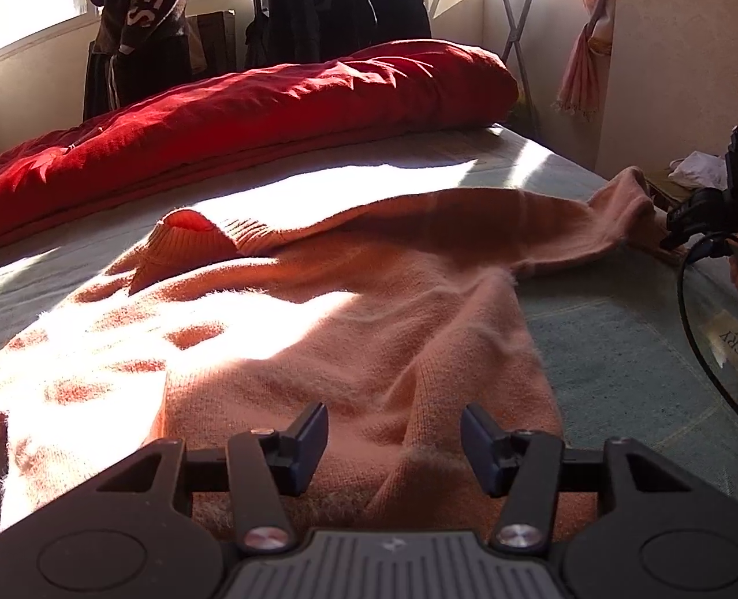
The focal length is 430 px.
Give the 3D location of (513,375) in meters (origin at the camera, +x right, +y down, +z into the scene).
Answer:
(0.090, 0.048, 0.258)

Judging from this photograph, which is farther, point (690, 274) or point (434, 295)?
point (690, 274)

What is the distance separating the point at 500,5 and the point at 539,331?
262.1cm

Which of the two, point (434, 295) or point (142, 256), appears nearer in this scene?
point (434, 295)

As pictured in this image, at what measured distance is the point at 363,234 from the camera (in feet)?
1.374

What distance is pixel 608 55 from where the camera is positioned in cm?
148.8

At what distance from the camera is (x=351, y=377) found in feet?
0.876

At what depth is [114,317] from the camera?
1.174ft

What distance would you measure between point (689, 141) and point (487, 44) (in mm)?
1619

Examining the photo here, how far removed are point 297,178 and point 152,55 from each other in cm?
81.5

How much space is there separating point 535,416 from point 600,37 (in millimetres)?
1985

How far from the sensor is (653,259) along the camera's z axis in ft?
1.416

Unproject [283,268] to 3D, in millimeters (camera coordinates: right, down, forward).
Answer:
(-80, -29, 396)

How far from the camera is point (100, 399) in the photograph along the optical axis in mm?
283

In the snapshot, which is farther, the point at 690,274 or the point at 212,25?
the point at 212,25

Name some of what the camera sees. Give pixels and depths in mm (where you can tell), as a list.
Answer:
- rack (520, 21): 1944 mm
- cable (709, 372)
- orange knitted sweater (306, 337)
- red duvet (224, 118): 680 mm

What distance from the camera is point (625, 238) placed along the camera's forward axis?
40.6cm

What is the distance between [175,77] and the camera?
106.2cm
